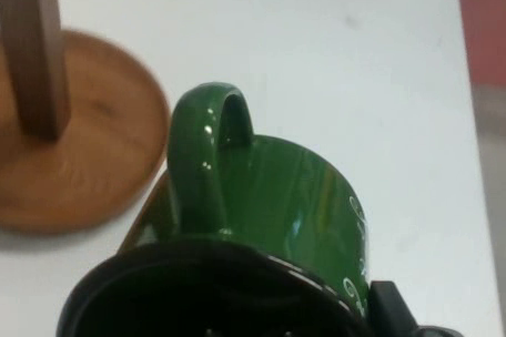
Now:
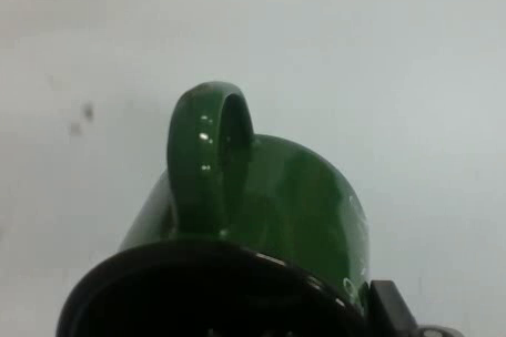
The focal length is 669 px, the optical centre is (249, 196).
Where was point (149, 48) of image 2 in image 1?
hidden
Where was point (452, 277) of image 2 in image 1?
out of view
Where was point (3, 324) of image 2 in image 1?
out of view
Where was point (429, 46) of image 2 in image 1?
out of view
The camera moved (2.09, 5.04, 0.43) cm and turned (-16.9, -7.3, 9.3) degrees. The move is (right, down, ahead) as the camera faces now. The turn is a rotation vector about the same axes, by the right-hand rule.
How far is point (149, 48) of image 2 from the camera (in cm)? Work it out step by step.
Match in image 1: hidden, so can't triangulate
Depth ≈ 38.1 cm
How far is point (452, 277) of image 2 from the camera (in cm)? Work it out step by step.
Match in image 1: out of view, so can't triangulate
Depth ≈ 34.6 cm
